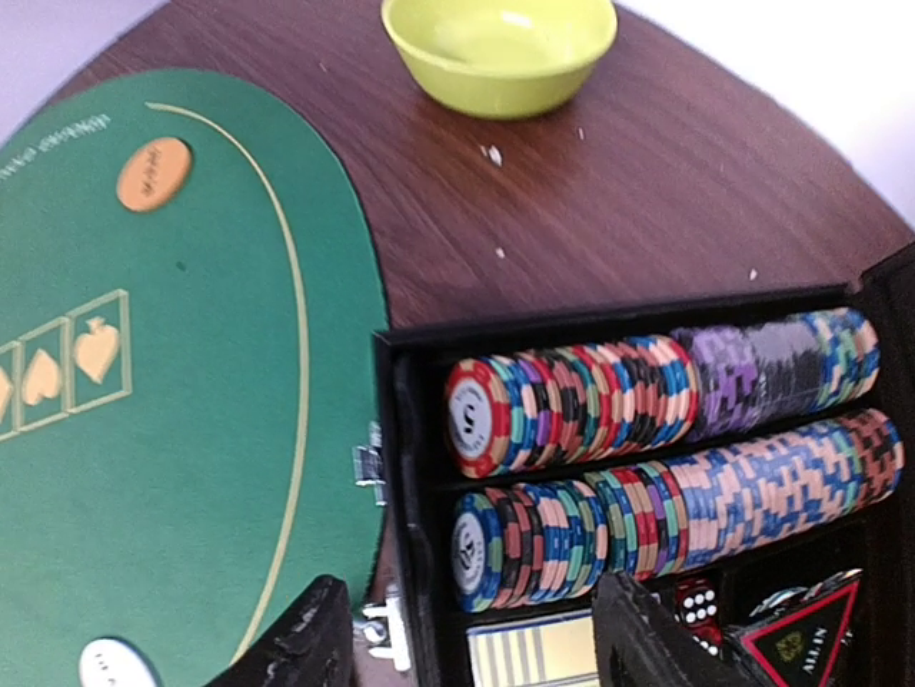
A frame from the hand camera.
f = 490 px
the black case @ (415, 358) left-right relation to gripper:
left
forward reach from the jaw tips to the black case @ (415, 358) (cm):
9
